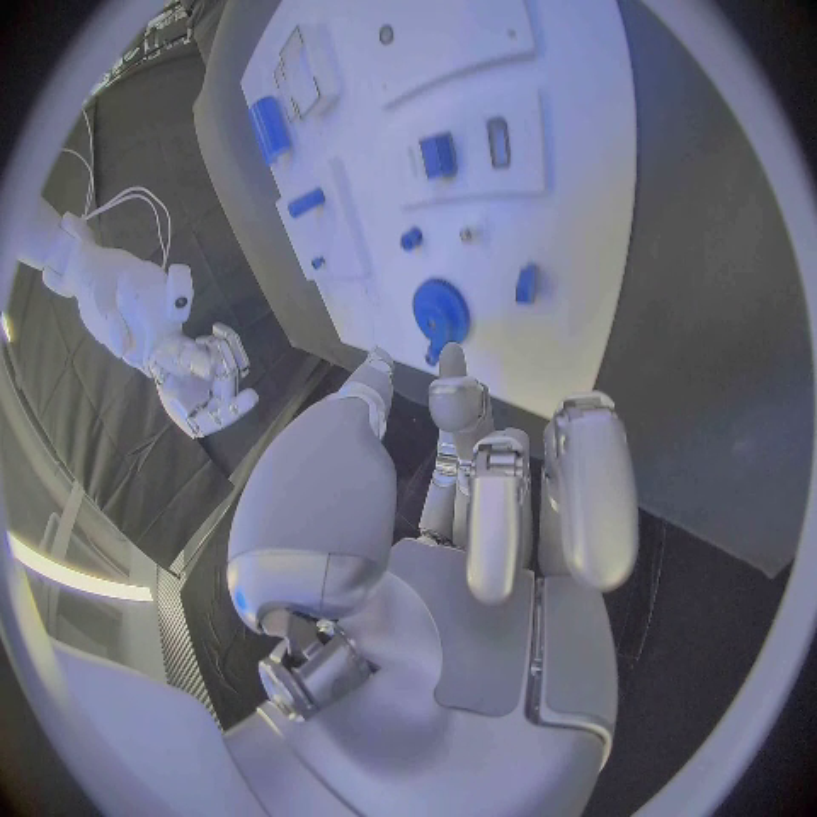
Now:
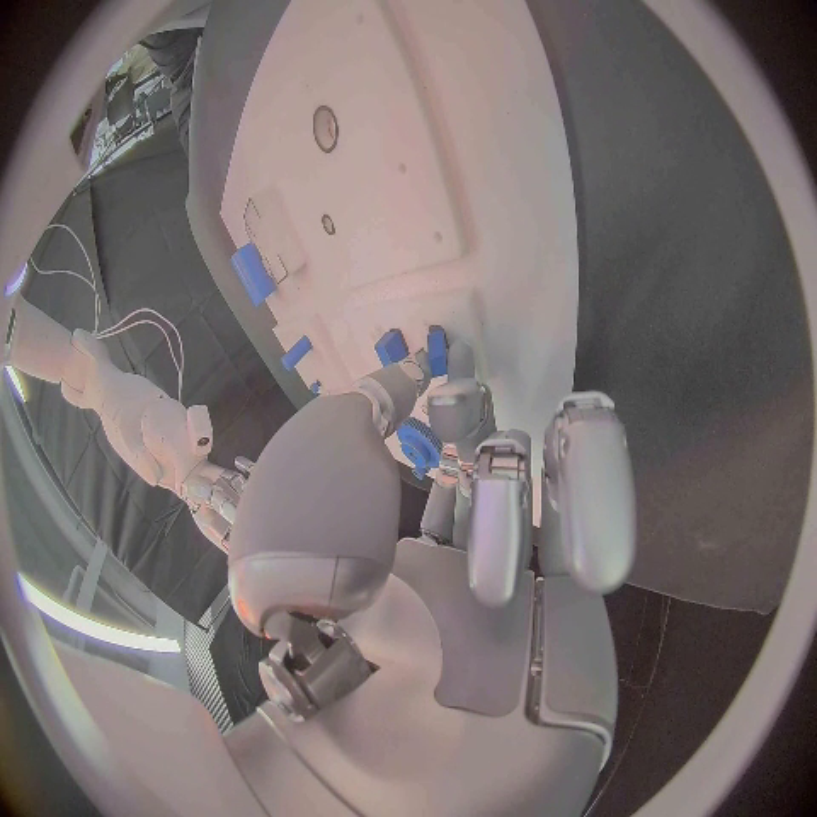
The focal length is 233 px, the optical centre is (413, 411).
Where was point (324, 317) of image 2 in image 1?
[347, 160]
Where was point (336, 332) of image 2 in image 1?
[358, 177]
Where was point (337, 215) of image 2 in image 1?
[399, 25]
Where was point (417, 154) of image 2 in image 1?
out of view
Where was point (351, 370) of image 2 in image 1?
[367, 227]
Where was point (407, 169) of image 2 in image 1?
out of view
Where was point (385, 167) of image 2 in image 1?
out of view
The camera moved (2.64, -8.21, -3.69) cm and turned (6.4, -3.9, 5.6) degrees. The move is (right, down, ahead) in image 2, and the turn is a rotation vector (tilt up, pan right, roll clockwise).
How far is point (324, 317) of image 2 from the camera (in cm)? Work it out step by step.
In image 1: (347, 160)
Lens distortion: too large to triangulate
Estimated depth: about 22.4 cm
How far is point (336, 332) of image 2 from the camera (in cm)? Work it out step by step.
In image 1: (358, 177)
Lens distortion: too large to triangulate
Estimated depth: about 23.0 cm
